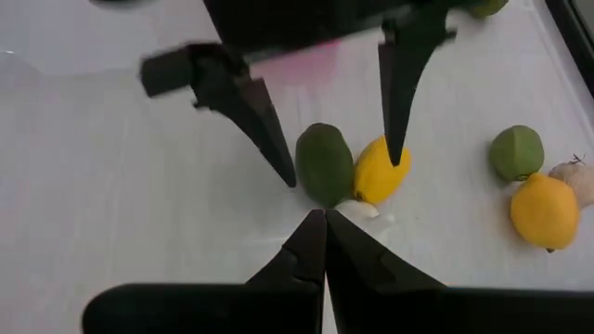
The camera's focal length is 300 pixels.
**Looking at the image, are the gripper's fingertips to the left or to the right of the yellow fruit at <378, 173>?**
Left

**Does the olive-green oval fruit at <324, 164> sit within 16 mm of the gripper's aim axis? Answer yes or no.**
No

